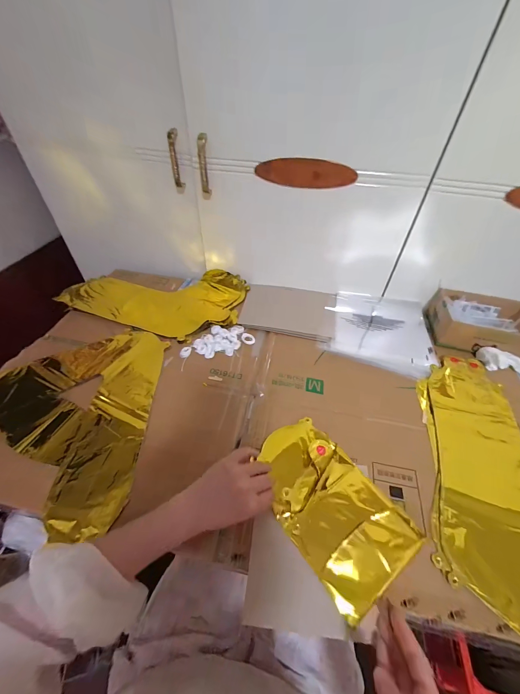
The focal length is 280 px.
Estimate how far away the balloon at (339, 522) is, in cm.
39.4
